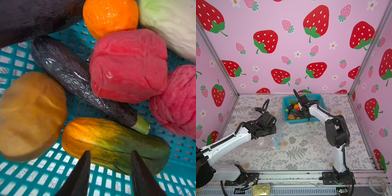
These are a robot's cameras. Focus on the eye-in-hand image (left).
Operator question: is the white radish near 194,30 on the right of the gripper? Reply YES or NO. YES.
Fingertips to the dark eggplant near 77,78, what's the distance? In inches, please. About 3 in from the dark eggplant near 77,78.
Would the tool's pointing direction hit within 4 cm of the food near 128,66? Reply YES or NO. NO.
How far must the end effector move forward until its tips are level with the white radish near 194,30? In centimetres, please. It's 5 cm.
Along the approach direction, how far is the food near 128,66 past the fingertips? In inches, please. 1 in forward.
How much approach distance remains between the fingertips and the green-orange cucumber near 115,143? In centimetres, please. 2 cm in the pointing direction.
